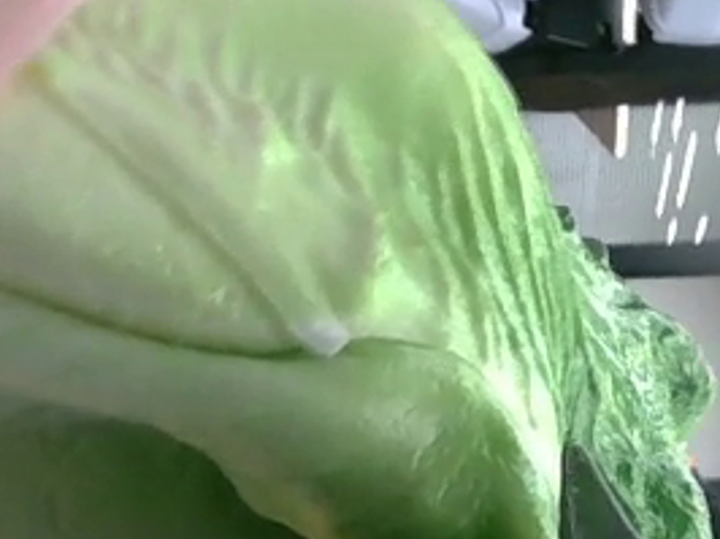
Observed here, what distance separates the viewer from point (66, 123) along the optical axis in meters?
0.081

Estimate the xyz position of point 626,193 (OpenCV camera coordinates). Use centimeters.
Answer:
(111.4, -31.7, 434.9)

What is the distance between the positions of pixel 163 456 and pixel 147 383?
2.0 cm

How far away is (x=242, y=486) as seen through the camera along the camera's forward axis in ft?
0.302

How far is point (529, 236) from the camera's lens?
0.360 ft

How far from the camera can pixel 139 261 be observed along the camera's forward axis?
0.269 feet

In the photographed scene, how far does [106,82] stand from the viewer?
0.083m

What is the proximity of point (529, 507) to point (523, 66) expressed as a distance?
406 millimetres

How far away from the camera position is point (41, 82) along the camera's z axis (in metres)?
0.081

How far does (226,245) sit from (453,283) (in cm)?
2.3

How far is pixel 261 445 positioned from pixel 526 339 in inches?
1.21

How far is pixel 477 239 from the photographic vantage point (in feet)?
0.331

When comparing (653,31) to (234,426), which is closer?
(234,426)

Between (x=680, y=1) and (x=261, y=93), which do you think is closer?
(x=261, y=93)

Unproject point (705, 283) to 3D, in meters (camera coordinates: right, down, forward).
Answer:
(1.390, 0.053, 4.139)

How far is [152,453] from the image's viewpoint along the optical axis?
0.102 m

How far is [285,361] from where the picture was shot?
8.6 cm

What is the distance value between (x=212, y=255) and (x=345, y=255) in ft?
0.038

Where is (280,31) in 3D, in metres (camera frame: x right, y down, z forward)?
(-0.006, -0.020, 0.093)

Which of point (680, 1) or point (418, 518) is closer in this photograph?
point (418, 518)

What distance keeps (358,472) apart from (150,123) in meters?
0.032
